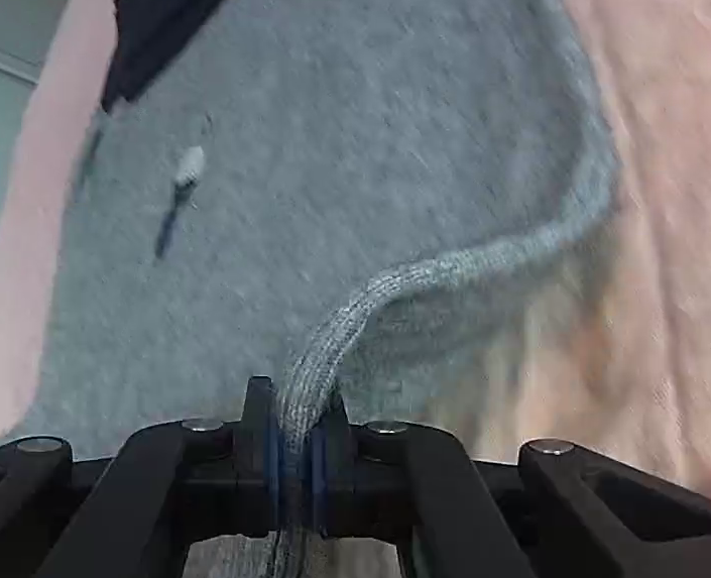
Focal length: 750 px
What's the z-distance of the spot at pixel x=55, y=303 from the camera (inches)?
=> 20.0
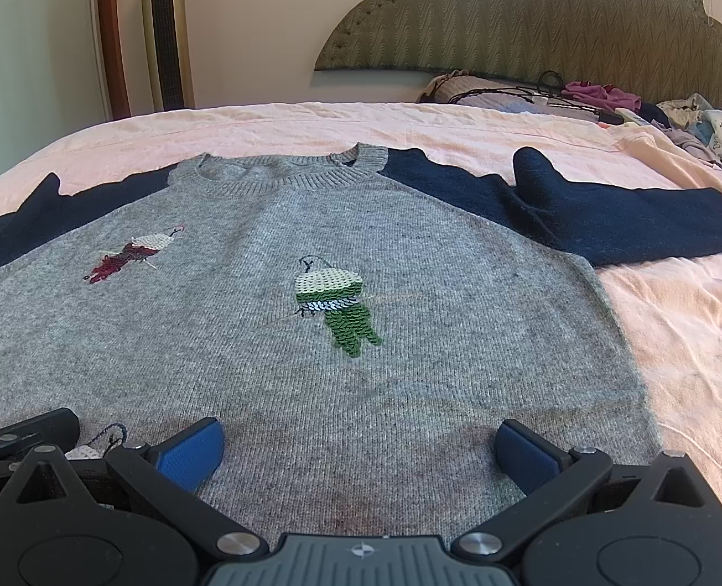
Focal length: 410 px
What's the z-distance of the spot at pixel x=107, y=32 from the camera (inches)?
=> 41.3
